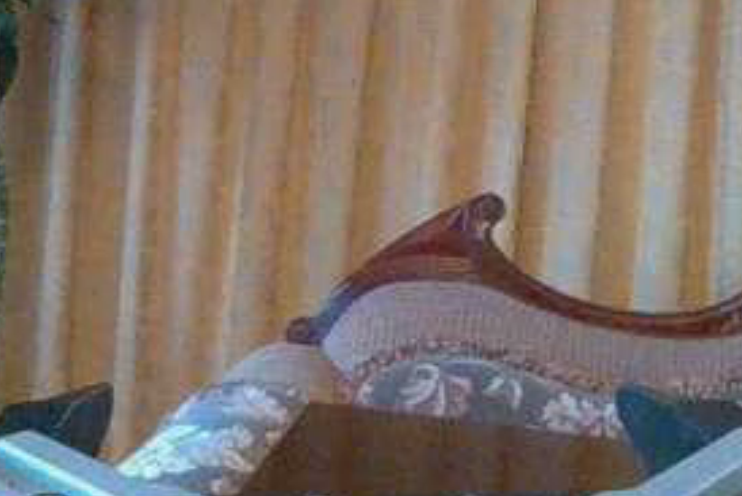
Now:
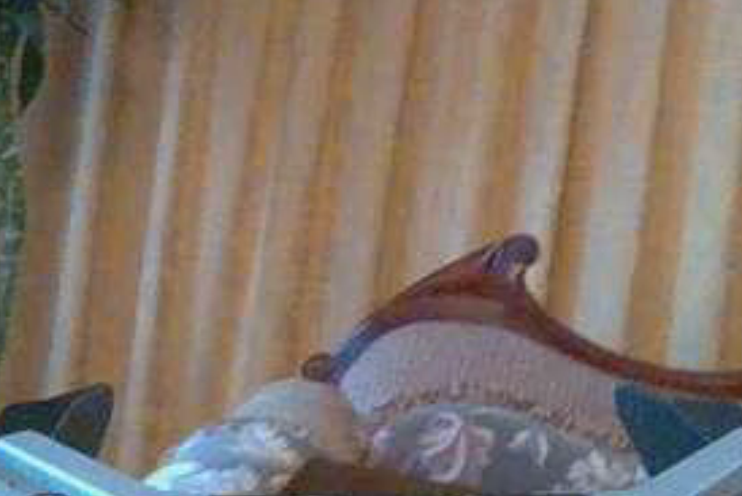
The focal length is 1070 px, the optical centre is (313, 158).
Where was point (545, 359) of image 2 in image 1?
[515, 310]
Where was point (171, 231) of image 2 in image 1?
[150, 209]
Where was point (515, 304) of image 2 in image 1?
[485, 260]
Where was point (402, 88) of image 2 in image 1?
[365, 58]
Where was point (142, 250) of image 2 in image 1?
[122, 229]
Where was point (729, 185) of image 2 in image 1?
[682, 135]
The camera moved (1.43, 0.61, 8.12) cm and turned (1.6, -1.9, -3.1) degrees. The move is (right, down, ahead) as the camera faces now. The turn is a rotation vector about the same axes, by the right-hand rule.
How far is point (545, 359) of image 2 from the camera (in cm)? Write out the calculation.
Match in image 1: (515, 310)
Lens distortion: small
Corrected for the turn = (515, 310) rotated by (-1.6, 1.9, 3.1) degrees = (544, 354)
Disparity in y = 354 − 359 = -5 px, too small to triangulate
Depth ≈ 177.4 cm
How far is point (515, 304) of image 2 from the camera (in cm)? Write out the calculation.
Match in image 1: (485, 260)
Lens distortion: small
Corrected for the turn = (485, 260) rotated by (-1.6, 1.9, 3.1) degrees = (516, 301)
Disparity in y = 301 − 304 = -3 px, too small to triangulate
Depth ≈ 181.5 cm
